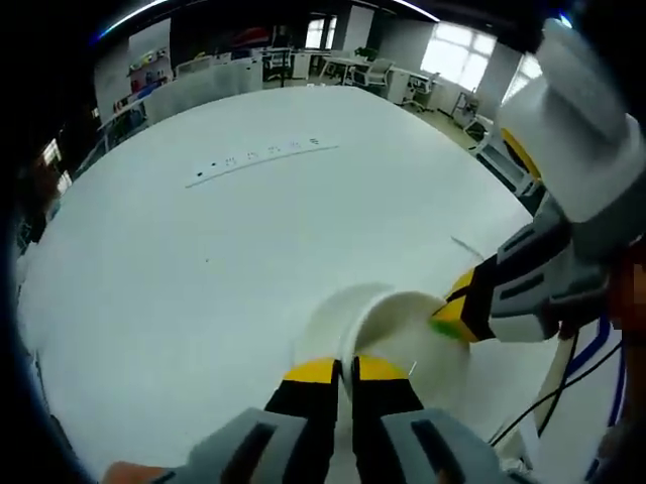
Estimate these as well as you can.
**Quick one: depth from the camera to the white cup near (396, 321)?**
Looks like 5.4 in.

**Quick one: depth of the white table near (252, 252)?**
Looks like 9.1 in.

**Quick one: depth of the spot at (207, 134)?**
Looks like 14.6 in.

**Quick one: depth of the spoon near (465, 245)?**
Looks like 11.4 in.

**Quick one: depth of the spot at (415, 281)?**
Looks like 9.5 in.

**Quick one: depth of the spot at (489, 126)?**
Looks like 47.6 in.

